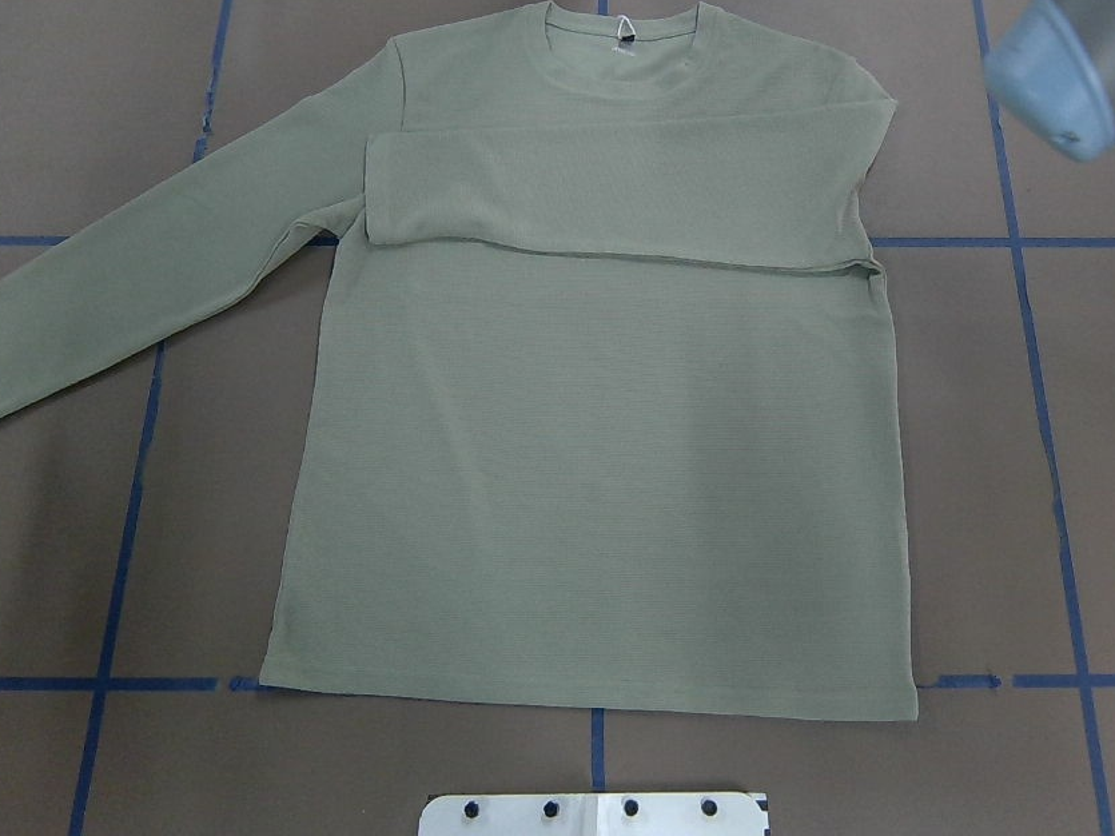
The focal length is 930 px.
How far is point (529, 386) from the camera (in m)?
0.847
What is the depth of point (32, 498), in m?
0.806
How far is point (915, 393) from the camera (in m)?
0.851
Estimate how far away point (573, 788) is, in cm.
72.4
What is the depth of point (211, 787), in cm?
72.9
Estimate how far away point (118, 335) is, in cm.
85.5
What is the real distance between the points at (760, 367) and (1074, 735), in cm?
39.0
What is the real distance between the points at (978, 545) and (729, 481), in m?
0.217
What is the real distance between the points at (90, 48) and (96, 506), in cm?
49.3
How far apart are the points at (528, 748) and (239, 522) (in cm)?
30.9
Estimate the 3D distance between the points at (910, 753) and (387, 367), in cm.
54.8
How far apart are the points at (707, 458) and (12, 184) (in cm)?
72.6
